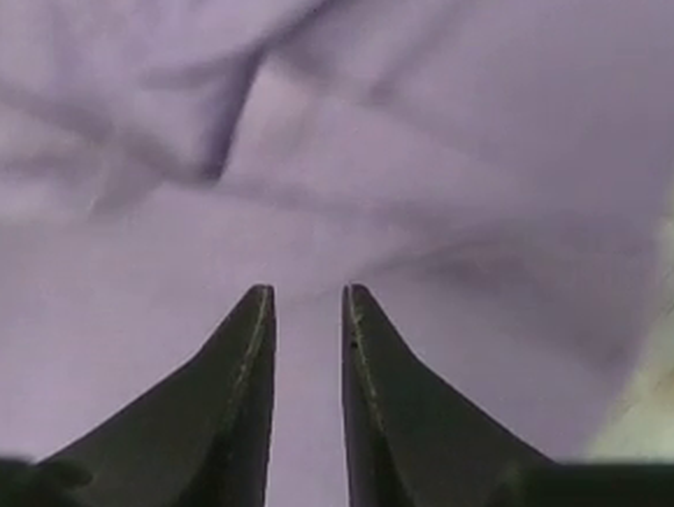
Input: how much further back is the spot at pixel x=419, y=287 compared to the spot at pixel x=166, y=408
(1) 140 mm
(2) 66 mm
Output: 1
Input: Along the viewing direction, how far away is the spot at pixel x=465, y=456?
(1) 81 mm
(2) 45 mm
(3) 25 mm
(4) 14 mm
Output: 1
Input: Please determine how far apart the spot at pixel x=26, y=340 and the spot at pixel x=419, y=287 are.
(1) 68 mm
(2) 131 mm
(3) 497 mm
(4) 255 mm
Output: 2
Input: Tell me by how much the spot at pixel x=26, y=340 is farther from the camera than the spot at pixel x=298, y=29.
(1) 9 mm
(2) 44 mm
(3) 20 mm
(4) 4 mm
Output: 2
